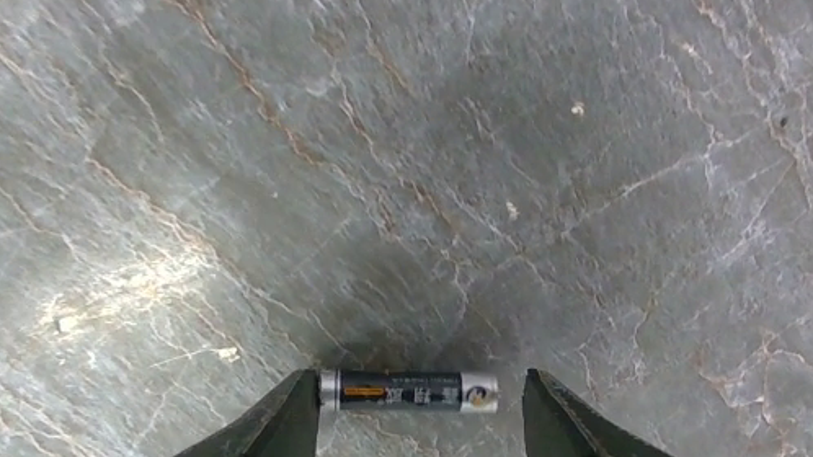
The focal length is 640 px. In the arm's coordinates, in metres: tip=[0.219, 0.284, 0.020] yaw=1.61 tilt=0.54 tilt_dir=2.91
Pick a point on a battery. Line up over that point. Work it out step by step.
Battery: at (436, 392)
Going straight down, the gripper lands at: (418, 382)
Offset right in the image ~ 0.005 m
Offset up in the image ~ -0.002 m
Image right, in the arm's axes = (cos(yaw), sin(yaw)) = (cos(1.61), sin(1.61)) = (-0.039, 0.999)
Image up, in the arm's axes = (-sin(yaw), cos(yaw)) = (-0.999, -0.039)
Move = offset right * image right + offset up * image up = 0.005 * (-0.039, 0.999) + (-0.002) * (-0.999, -0.039) = (0.002, 0.005) m
Target = tip + move = (0.219, 0.284) + (0.002, 0.005) = (0.221, 0.289) m
Length of the move = sqrt(0.002**2 + 0.005**2) = 0.005 m
Lined up already (within 0.02 m)? 0.005 < 0.02, so yes
